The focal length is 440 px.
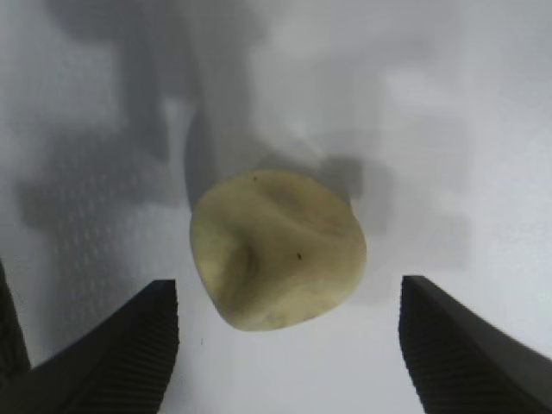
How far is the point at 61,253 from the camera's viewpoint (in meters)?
0.21

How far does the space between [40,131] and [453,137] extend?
18.2cm

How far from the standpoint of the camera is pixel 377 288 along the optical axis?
0.606 feet

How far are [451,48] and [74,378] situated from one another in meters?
0.16

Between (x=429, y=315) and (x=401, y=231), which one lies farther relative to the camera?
(x=401, y=231)

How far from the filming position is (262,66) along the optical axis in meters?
0.18

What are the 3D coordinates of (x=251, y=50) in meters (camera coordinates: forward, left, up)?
(0.183, 0.011, 0.061)

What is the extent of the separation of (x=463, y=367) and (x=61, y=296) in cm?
19.5

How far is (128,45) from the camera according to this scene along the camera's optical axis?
0.635 feet

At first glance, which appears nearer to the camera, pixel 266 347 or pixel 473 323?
pixel 473 323

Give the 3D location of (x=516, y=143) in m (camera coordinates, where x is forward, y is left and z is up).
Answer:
(0.166, -0.088, 0.020)

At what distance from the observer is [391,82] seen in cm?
17.3

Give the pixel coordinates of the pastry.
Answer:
[278,250]

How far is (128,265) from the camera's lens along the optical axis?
0.682ft

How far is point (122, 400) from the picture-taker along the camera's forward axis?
0.09 meters

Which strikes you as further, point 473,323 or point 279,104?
point 279,104

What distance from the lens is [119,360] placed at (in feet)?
0.28

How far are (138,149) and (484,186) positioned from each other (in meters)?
0.15
